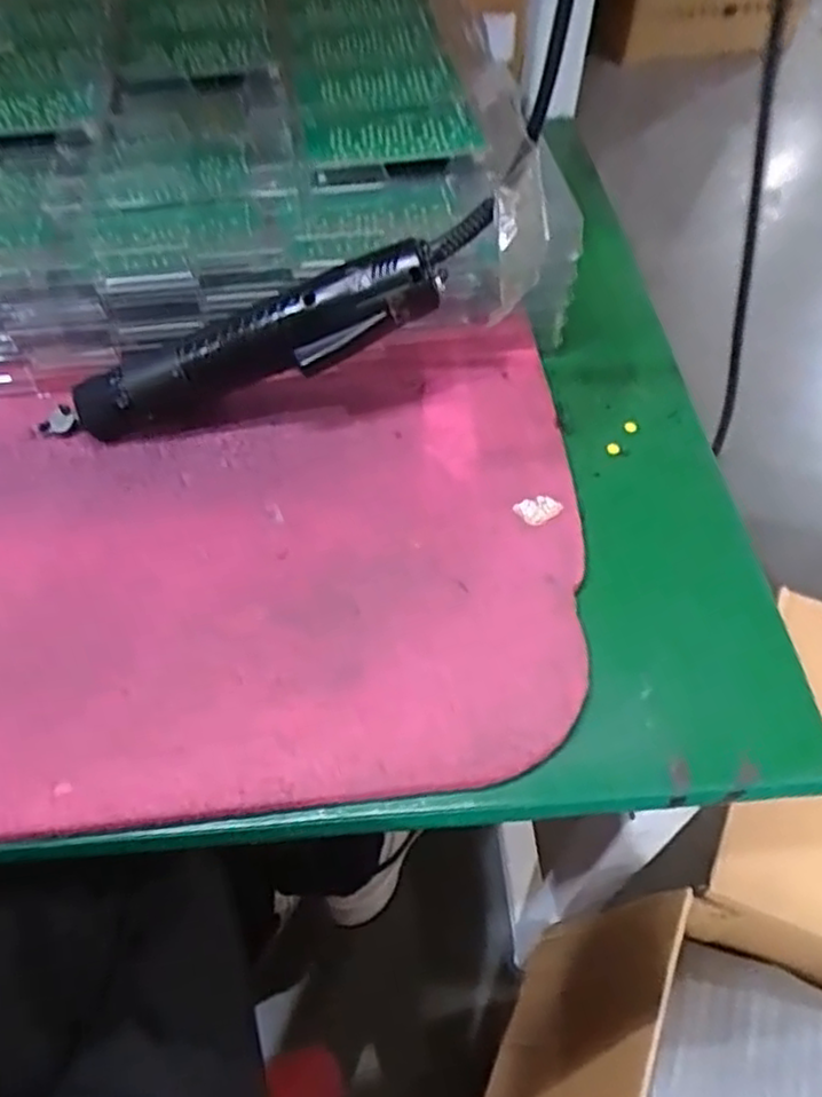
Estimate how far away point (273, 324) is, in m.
0.403
